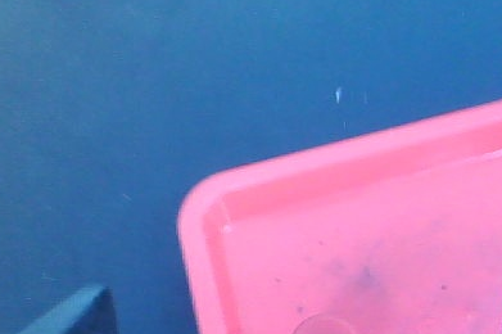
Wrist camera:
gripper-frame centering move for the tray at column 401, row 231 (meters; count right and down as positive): +0.064, +0.132
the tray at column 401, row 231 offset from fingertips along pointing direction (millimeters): 290
